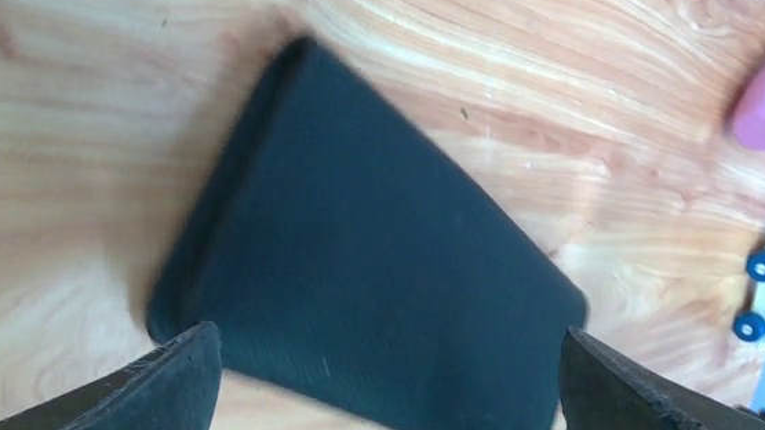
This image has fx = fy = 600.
side-to-side offset of the black pouch @ (393, 306) from fingertips -> Right by 0.1 cm
What's the approach distance from the fingertips to the black pouch @ (393, 306)? -> 6.0 cm
